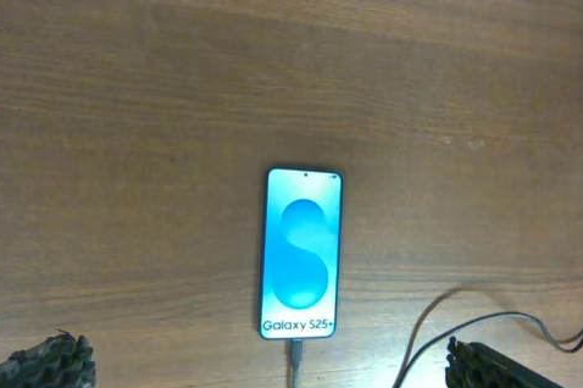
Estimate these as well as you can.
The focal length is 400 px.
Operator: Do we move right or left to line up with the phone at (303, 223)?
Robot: right
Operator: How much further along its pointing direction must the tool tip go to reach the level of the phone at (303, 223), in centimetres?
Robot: 26.0
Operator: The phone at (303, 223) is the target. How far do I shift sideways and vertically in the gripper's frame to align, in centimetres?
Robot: right by 2.4; down by 9.4
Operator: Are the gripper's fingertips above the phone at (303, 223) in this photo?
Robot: no
